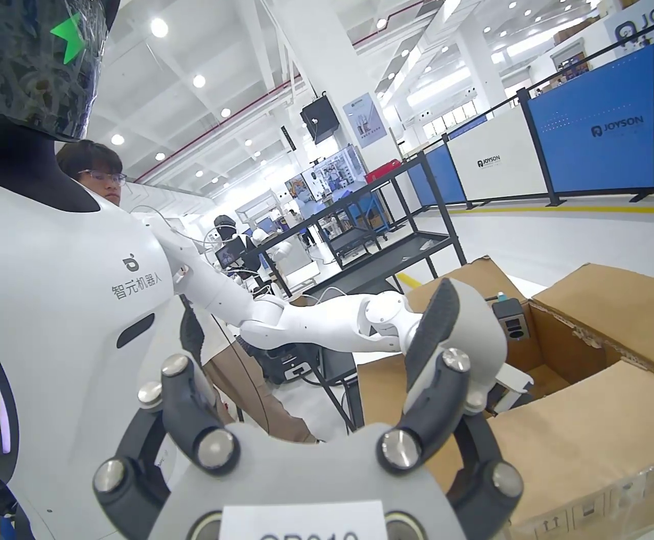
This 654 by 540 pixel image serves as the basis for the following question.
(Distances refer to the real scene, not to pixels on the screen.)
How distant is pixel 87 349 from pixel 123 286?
0.227 feet

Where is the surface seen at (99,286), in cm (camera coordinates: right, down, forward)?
(-22.1, 1.3, 24.1)

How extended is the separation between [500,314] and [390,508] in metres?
0.367

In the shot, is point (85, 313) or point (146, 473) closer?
point (146, 473)

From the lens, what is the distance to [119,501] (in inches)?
2.21

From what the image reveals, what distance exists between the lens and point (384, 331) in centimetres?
42.0

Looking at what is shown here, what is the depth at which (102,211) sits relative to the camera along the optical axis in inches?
11.21

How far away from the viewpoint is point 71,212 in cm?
24.5

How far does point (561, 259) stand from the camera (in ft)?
5.220

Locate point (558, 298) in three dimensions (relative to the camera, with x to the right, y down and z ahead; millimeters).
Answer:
(412, 44, 406)

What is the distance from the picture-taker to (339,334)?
1.496 ft

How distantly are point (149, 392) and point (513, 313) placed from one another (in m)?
0.402

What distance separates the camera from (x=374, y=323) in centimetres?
42.4

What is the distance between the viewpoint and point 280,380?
1.790 m

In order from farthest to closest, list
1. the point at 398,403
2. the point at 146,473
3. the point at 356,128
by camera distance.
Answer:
the point at 356,128, the point at 398,403, the point at 146,473

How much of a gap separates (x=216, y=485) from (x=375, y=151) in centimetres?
411.9

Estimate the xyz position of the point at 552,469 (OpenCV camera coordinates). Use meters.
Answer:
(0.235, 0.197, 0.228)

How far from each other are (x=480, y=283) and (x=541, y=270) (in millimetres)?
1589

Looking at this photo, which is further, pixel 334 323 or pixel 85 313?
pixel 334 323

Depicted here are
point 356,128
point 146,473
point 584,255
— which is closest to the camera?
point 146,473

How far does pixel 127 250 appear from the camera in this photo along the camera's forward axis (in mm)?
288

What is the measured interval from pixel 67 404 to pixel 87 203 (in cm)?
21.6

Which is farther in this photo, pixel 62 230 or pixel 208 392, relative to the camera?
pixel 62 230
